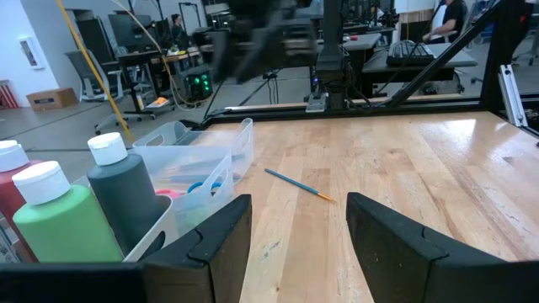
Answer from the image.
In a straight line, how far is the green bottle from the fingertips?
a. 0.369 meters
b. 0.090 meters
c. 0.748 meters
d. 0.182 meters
d. 0.182 meters
